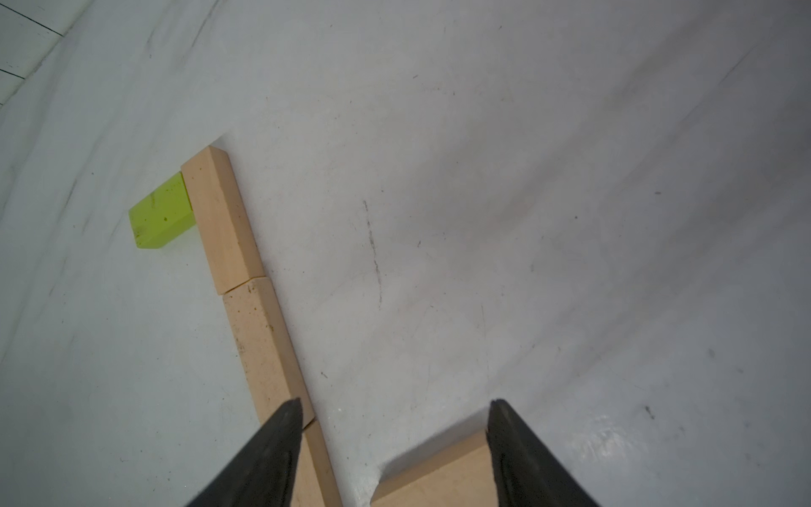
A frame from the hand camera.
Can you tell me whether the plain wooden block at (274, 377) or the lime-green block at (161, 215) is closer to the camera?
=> plain wooden block
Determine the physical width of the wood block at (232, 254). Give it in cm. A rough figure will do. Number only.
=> 3
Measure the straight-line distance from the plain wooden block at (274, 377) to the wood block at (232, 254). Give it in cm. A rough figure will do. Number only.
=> 8
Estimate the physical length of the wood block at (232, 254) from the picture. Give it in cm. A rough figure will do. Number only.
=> 9
